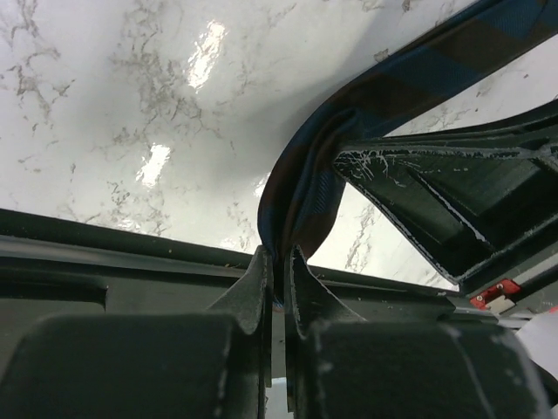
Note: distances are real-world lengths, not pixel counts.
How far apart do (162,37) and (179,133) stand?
0.040 meters

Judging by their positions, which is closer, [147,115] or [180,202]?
[147,115]

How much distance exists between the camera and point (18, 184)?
14.0 centimetres

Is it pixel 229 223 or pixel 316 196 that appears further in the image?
pixel 229 223

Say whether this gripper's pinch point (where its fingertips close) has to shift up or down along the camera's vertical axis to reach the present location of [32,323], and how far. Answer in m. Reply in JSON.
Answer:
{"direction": "down", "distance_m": 0.038}

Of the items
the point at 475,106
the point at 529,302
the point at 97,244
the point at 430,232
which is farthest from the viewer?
the point at 475,106

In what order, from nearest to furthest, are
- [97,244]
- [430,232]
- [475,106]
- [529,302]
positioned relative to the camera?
[529,302], [430,232], [97,244], [475,106]

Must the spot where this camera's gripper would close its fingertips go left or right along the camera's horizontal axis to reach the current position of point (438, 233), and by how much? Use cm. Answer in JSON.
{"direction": "right", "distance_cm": 7.3}

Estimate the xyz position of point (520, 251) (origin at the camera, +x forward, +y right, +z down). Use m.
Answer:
(0.134, 0.094, 0.016)

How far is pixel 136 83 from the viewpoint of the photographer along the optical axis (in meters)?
0.136

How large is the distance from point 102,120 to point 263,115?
71mm

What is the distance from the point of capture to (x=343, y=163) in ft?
0.538

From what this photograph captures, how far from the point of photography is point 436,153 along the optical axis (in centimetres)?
14.3

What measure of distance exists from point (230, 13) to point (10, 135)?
97 millimetres

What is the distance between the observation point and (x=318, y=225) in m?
0.172

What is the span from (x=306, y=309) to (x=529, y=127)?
12.1 cm

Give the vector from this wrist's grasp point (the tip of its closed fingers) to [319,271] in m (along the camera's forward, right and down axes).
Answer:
(0.126, 0.030, 0.030)

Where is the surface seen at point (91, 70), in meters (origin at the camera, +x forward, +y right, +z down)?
(0.127, -0.072, -0.053)

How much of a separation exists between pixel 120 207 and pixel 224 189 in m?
0.052

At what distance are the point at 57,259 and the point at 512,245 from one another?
210 millimetres

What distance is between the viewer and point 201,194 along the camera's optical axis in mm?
181

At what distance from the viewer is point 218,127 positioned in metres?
0.162

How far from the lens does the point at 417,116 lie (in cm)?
20.5

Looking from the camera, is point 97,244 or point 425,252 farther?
point 97,244

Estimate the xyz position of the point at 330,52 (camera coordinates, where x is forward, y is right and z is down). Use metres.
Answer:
(0.162, 0.022, -0.075)

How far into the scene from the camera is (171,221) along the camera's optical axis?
0.601ft

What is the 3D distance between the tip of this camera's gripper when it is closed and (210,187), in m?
0.057
